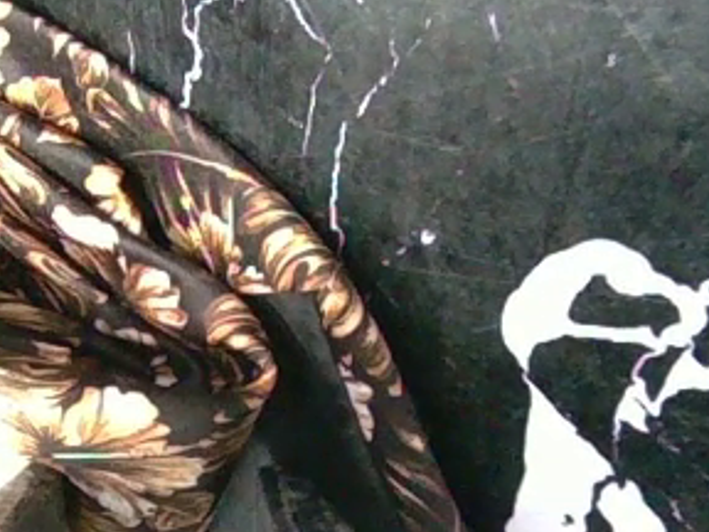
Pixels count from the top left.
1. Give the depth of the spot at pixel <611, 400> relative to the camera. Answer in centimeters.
10.9 centimeters.
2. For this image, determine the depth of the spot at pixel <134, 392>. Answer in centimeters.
12.0 centimeters.
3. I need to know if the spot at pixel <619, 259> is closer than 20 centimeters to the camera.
Yes.
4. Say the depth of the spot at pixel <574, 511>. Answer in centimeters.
11.9 centimeters.
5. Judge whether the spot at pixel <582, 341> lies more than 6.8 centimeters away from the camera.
Yes.
